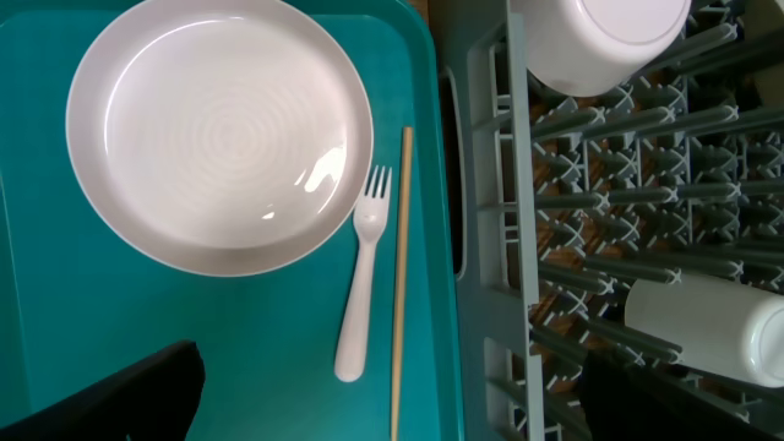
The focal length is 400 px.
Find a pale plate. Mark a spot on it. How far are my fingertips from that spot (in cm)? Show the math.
Where the fingertips would meet: pixel (388, 362), depth ≈ 9.5 cm
Pale plate: pixel (218, 124), depth ≈ 27.0 cm
Ahead = object depth - fingertip depth = 27.0 - 9.5 = 17.5 cm
Right of the fingertips ≈ -11.7 cm
Down from the fingertips ≈ -10.0 cm
Total distance = sqrt(ahead^2 + right^2 + down^2) = sqrt(17.5^2 + (-11.7)^2 + (-10.0)^2) = 23.3 cm
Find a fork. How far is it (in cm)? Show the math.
Position in the image: (371, 210)
Edges: (346, 381), (377, 167)
Size in pixels = sqrt((377 - 346)^2 + (381 - 167)^2) = 216 px
True size ≈ 15.9 cm
Depth = focal length * true size / size in pixels = 400 * 15.9 / 216 = 29.4 cm
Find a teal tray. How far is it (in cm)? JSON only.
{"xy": [96, 305], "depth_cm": 25.9}
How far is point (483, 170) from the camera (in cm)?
26.0
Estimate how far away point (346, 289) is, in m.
0.296
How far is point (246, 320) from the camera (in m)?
0.281
